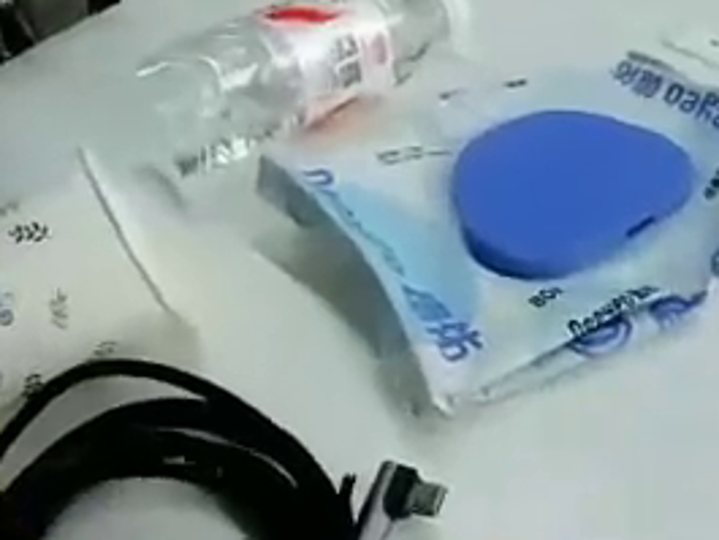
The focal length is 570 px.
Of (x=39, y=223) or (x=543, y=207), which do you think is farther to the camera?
(x=543, y=207)

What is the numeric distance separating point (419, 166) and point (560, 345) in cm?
9.3

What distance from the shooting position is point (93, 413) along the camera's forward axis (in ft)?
0.523

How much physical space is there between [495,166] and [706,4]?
361 mm

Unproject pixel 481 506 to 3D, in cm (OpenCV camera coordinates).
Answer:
(3.1, 5.7, 13.1)

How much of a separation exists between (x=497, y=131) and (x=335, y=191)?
0.254 feet

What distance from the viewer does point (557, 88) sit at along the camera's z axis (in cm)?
25.1

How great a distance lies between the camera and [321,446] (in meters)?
0.148

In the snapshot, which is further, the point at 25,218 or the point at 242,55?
the point at 242,55

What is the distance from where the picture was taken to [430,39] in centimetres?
27.2

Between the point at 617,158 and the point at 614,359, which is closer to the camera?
the point at 614,359

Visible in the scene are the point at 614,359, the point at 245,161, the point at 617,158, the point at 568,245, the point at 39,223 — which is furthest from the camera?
the point at 245,161

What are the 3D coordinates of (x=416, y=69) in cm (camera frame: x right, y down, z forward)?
(3.0, -10.2, 27.9)

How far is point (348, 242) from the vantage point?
165 millimetres

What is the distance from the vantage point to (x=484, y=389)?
0.146m

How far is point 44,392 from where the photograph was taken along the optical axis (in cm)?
13.8

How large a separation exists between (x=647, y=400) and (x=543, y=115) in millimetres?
133

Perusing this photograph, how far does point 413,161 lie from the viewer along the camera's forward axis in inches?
8.53

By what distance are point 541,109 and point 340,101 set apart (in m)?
0.089

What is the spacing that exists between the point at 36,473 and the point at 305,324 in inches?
3.72

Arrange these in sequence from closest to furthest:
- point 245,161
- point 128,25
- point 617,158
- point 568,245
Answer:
point 568,245, point 617,158, point 245,161, point 128,25

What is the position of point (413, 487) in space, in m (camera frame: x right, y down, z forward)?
(0.013, 0.049, 0.123)

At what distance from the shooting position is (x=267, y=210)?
221 millimetres
